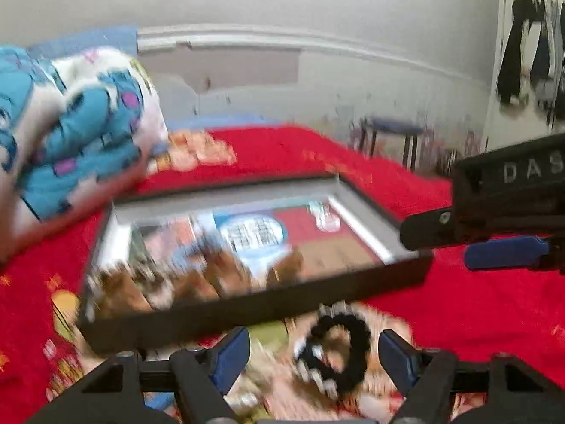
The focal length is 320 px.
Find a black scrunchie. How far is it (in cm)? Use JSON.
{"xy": [346, 379], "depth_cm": 19.7}
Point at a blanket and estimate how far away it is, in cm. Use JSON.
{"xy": [548, 317], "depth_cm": 25.6}
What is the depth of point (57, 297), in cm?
24.1
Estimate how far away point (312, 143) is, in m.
0.73
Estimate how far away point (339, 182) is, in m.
0.46
